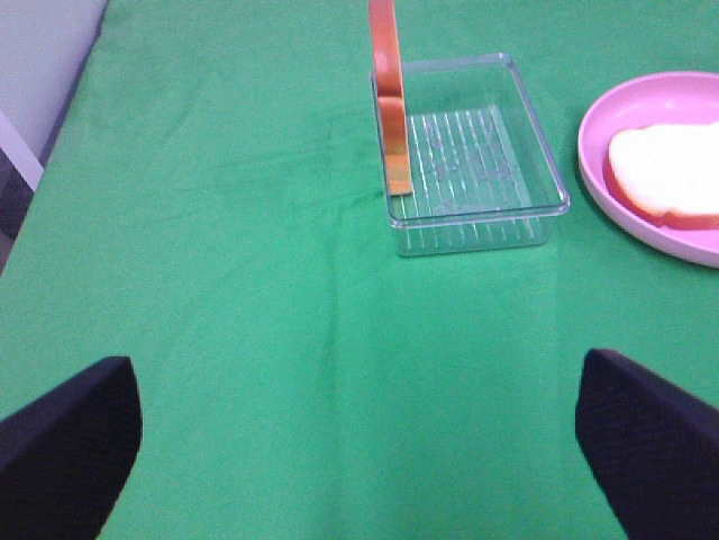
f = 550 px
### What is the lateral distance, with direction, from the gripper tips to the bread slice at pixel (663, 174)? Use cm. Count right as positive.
24.8

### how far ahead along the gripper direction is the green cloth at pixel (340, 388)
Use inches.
8.7

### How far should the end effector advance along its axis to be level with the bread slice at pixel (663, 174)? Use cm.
33.0

